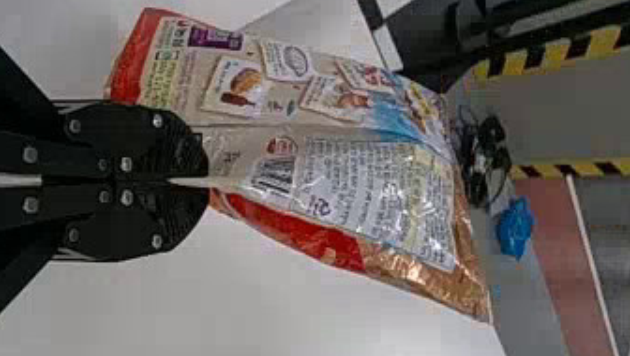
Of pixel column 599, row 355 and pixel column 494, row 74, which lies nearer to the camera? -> Pixel column 494, row 74
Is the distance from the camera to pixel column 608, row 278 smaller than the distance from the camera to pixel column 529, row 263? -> No
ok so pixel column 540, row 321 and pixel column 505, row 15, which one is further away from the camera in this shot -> Pixel column 540, row 321
